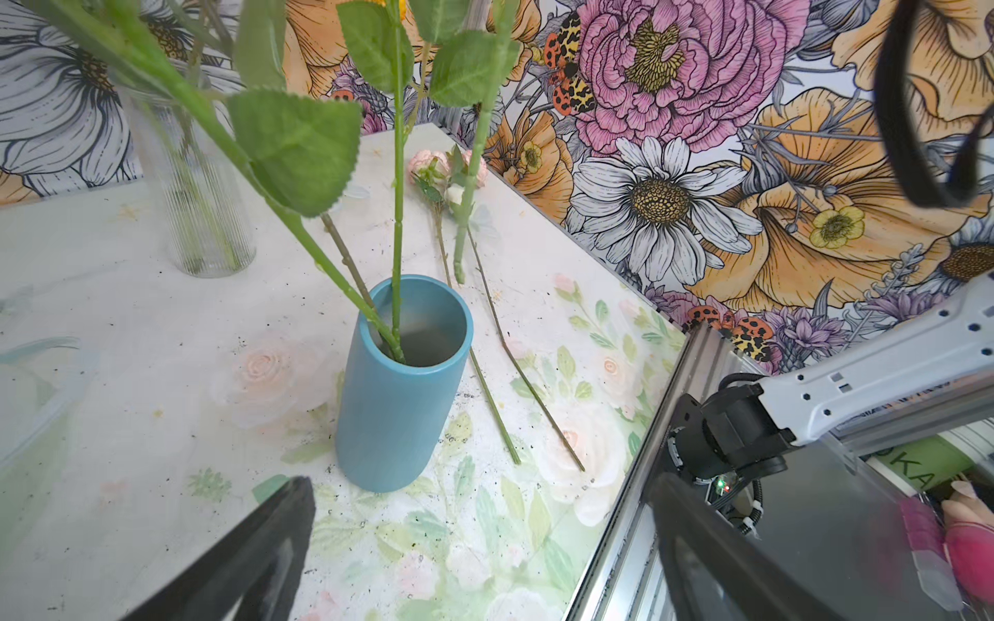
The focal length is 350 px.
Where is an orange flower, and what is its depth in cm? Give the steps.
Location: (529, 158)
Edges: (500, 123), (572, 186)
Apparent size = √((572 − 500)² + (186 − 123)²) = 96 px
True size ≈ 22.0 cm
Depth = focal length × true size ÷ apparent size = 350 × 22.0 ÷ 96 = 80.2 cm
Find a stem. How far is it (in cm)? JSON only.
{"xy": [471, 234], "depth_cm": 62.3}
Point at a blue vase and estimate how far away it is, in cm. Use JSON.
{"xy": [398, 397], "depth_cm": 21.0}
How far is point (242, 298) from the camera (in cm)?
41.8
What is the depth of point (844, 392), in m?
0.343
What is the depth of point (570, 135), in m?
0.721
